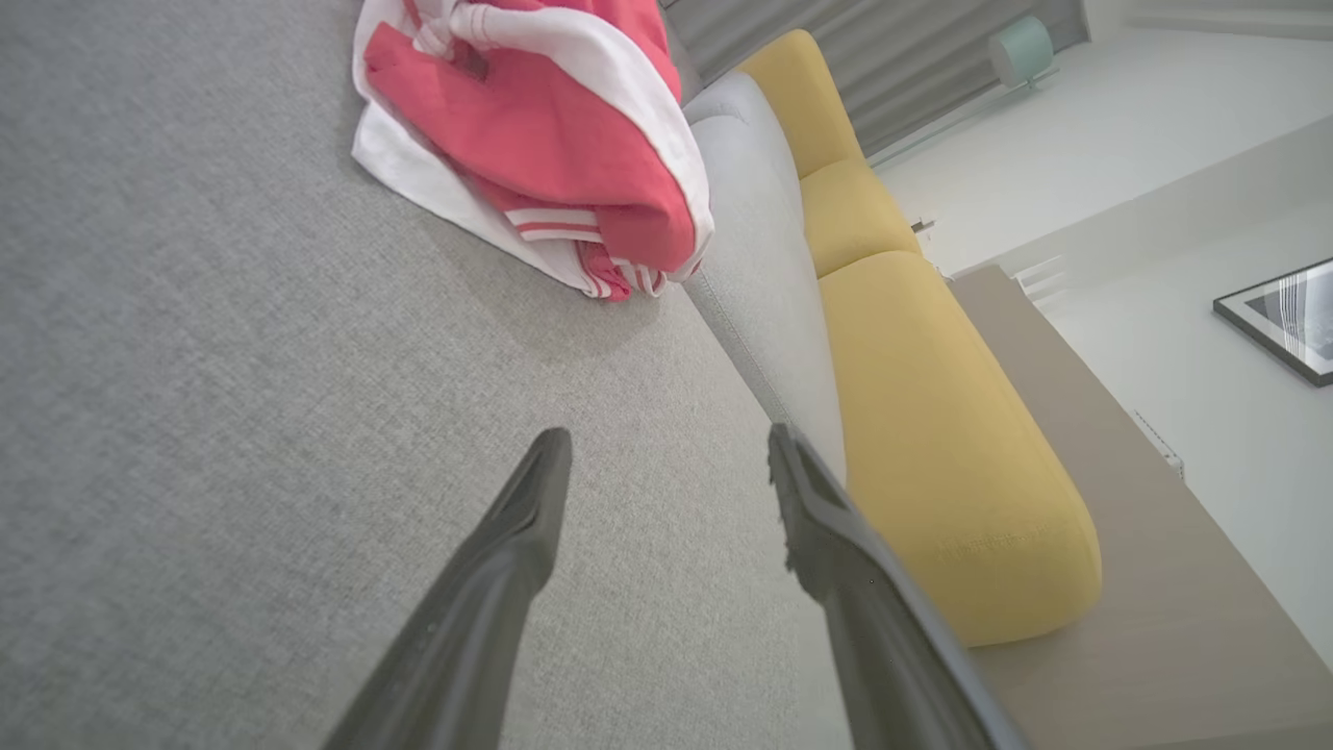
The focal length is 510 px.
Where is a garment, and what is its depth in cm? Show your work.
Pixel: (552, 136)
Endpoints: (352, 150), (699, 150)
Apparent span = 699 − 352 = 347 px
Actual span ≈ 13.8 cm
Distance = focal length × actual span / apparent span = 510 × 13.8 / 347 = 20.3 cm
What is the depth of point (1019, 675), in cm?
87.2
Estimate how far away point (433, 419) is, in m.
0.171
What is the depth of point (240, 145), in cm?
14.7
